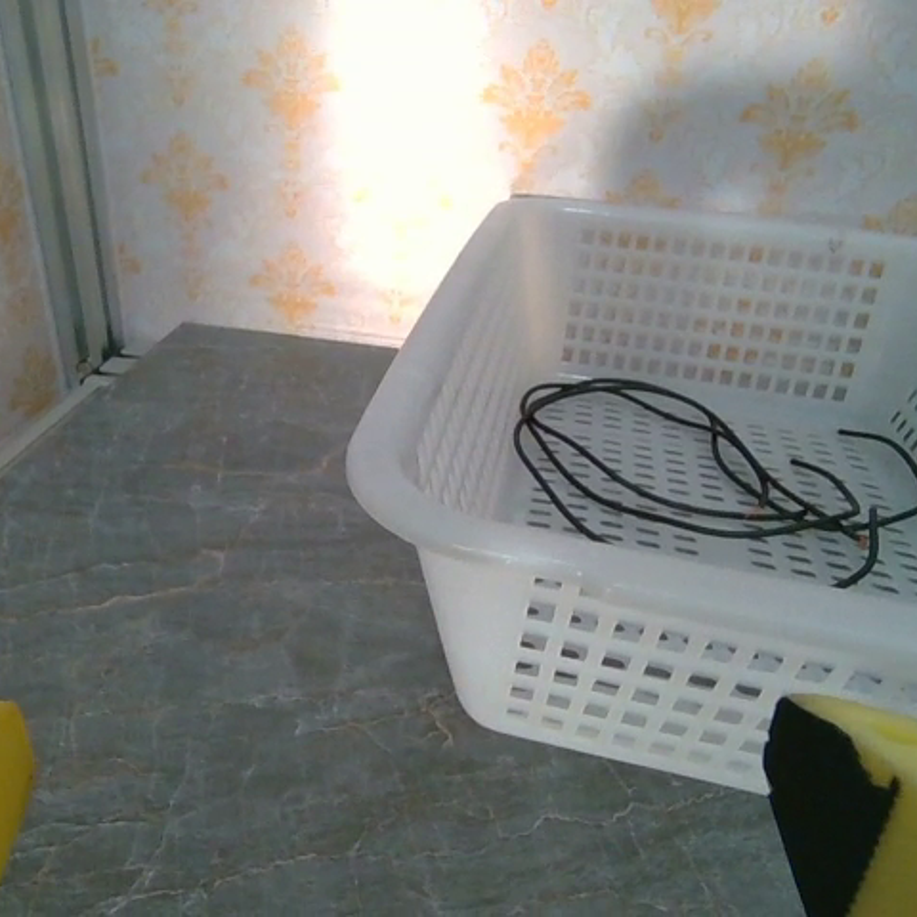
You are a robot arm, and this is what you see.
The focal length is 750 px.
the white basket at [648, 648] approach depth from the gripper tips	0.075m.
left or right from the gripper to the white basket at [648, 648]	Right.
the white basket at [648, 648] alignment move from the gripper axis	Right: 0.062m / down: 0.048m.
